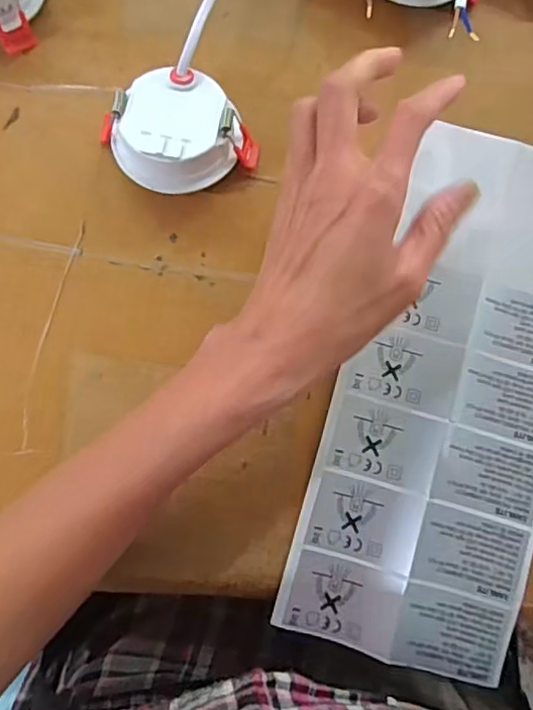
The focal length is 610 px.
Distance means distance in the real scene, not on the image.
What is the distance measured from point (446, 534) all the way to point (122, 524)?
0.17 meters

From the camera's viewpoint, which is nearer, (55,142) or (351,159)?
(351,159)

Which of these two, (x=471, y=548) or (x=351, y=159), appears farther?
(x=471, y=548)

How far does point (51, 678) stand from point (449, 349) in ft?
0.98

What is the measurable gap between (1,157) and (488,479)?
1.082 feet

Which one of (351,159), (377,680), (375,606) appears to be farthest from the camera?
(377,680)

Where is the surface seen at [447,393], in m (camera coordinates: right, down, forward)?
(0.100, 0.021, 0.337)

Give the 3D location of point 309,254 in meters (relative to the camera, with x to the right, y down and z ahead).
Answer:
(0.018, -0.043, 0.256)

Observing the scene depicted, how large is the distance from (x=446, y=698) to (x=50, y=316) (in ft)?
1.03

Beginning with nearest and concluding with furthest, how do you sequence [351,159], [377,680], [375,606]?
[351,159], [375,606], [377,680]

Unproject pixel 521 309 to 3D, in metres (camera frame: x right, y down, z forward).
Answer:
(0.146, -0.027, 0.345)

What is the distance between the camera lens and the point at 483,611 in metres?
0.33

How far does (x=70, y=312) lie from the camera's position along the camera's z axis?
0.34 m

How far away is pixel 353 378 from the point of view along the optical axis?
33.8cm

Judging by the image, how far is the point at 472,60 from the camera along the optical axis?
348mm

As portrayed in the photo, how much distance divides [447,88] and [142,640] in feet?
1.10

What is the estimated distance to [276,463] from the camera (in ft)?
1.11

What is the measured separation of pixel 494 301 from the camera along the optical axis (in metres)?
0.34

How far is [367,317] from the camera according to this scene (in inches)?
10.01

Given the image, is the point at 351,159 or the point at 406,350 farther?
the point at 406,350

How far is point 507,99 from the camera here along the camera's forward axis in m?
0.35

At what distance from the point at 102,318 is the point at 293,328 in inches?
5.44

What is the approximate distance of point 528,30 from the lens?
35.2cm
